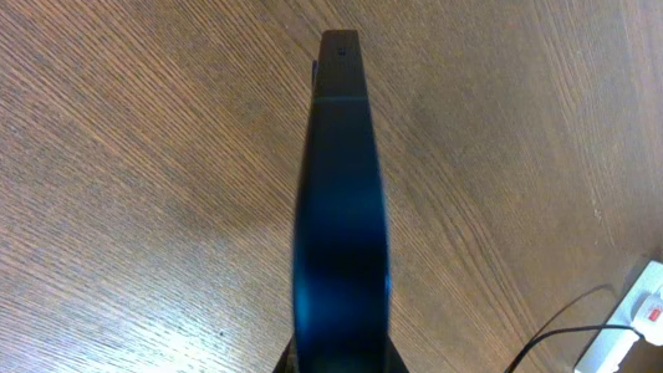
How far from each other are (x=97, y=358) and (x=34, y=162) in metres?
0.11

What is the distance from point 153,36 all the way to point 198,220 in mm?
94

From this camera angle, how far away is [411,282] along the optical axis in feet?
1.06

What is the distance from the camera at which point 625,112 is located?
417 millimetres

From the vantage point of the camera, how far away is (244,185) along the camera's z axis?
230mm

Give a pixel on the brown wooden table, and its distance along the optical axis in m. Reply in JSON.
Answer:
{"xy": [95, 156], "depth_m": 0.191}

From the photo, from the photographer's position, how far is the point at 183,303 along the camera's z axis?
0.760ft

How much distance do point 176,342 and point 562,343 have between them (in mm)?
481

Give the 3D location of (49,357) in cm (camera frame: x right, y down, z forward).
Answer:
(-14.1, 8.6, 20.4)

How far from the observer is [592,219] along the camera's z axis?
446mm

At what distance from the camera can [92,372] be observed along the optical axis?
21.7 centimetres

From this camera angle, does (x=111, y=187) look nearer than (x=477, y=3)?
Yes

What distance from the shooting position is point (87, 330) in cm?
21.0

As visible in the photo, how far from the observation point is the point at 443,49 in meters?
0.27

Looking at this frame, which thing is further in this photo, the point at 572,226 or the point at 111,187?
the point at 572,226

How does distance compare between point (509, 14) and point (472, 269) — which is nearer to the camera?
point (509, 14)

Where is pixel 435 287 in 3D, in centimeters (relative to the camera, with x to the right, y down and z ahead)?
(8.9, 8.6, 33.9)

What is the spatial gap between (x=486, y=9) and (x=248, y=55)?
0.586ft
